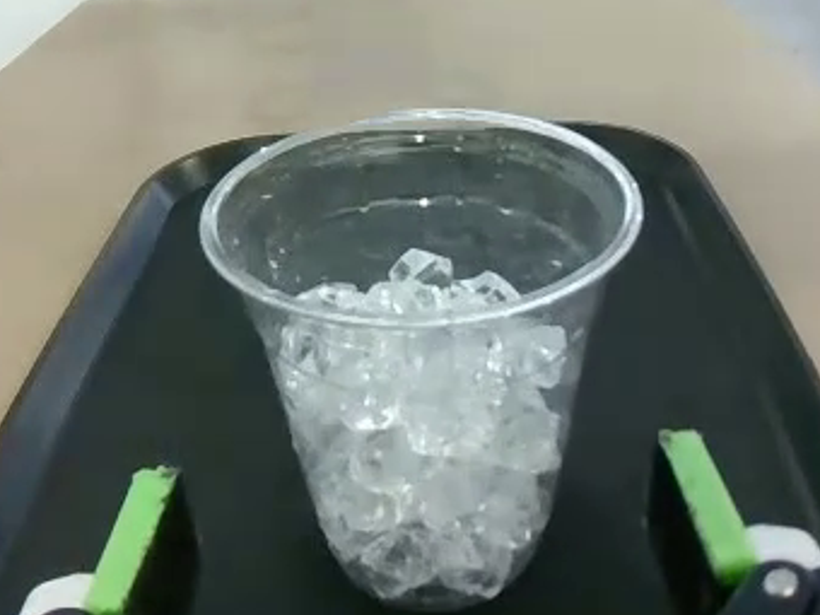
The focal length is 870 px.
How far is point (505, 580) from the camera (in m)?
0.206
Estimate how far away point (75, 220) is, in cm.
41.4
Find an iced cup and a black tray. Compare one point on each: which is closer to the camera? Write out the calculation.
Iced cup: at (416, 259), depth ≈ 22.3 cm
Black tray: at (153, 375), depth ≈ 30.5 cm
Depths: 22.3 < 30.5
Answer: iced cup
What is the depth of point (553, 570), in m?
0.215
